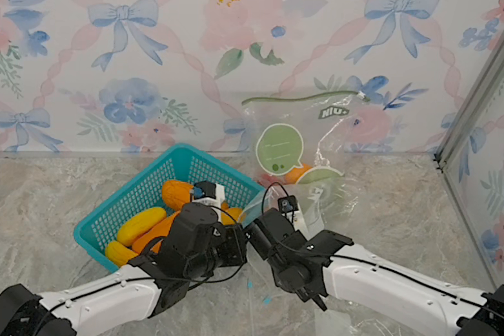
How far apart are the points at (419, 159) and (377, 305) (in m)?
0.786
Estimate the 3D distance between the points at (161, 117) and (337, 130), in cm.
42.4
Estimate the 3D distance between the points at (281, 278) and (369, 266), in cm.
15.6
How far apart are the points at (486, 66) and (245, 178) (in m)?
0.581
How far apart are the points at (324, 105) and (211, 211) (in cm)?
39.8
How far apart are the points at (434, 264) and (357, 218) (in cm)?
20.1
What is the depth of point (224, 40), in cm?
102.5
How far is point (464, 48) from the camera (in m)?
1.036
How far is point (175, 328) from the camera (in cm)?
94.3
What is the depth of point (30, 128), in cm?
121.4
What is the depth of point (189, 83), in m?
1.100
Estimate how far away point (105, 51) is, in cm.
104.4
